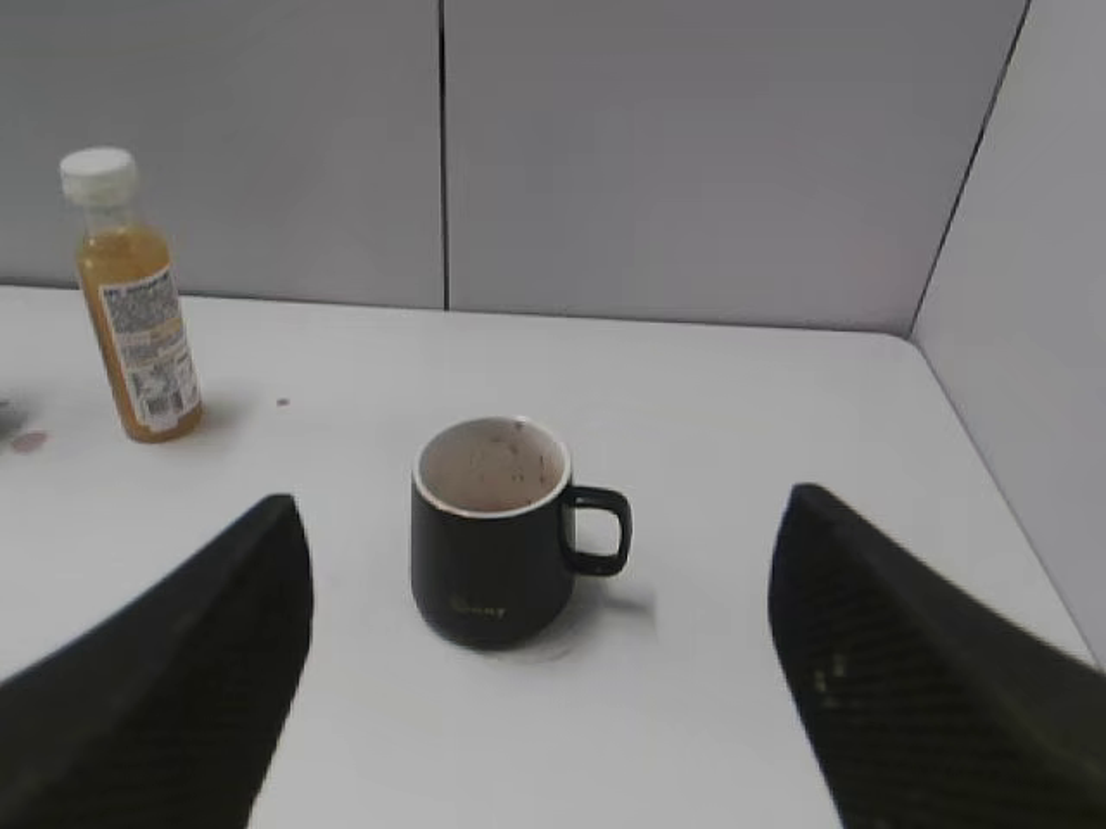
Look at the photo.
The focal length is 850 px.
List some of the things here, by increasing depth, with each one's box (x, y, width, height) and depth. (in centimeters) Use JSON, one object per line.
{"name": "black mug", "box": [411, 418, 220, 230], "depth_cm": 40.3}
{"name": "orange sauce bottle", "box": [60, 149, 142, 293], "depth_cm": 50.0}

